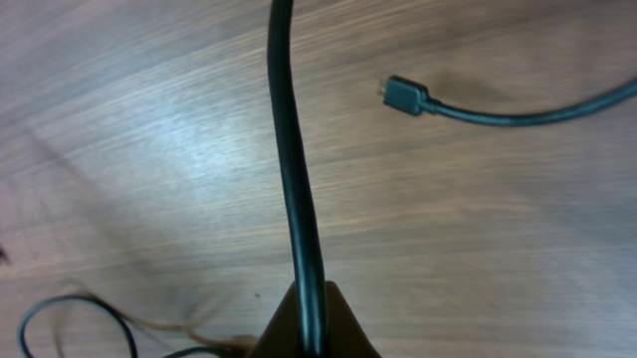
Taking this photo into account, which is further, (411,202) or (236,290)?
(236,290)

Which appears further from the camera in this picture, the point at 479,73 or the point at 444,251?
the point at 444,251

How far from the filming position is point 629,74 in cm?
17.0

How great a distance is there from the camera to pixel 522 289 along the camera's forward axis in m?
0.203

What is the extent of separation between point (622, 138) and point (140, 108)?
1.064ft

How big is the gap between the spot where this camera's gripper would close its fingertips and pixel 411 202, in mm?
136

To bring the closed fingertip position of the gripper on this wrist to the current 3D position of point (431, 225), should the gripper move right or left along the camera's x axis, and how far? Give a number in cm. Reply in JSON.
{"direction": "right", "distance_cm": 7.7}

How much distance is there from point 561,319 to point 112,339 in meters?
0.381

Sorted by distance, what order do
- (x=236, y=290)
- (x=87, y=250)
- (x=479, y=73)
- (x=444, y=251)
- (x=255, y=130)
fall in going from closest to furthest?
1. (x=479, y=73)
2. (x=444, y=251)
3. (x=255, y=130)
4. (x=236, y=290)
5. (x=87, y=250)

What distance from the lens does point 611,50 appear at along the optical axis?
0.171 metres

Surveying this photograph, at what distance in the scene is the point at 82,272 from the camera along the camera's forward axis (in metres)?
0.313

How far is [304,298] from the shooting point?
66 mm

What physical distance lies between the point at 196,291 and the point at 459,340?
8.26 inches

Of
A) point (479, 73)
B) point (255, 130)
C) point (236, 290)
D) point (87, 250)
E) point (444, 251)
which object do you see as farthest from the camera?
point (87, 250)

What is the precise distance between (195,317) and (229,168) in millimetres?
141

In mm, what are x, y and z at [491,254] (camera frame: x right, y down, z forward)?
(113, 48, 205)

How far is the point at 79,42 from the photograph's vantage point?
267 mm

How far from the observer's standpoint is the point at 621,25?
0.551ft

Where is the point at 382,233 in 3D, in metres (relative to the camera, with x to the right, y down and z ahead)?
(0.046, 0.038, 0.222)

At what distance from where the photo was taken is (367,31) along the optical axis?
20.3cm

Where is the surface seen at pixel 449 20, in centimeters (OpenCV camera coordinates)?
(7.9, -9.4, 18.9)

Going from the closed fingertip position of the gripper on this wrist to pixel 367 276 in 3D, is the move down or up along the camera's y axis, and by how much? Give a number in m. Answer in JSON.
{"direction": "down", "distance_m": 0.036}

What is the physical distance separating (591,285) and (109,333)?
400 mm

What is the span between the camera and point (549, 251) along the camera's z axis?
19.5cm

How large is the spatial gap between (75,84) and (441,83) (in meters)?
0.296

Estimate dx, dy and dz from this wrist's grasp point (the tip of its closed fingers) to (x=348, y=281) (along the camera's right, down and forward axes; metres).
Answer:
(0.025, 0.041, 0.141)

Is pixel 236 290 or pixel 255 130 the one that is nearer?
pixel 255 130
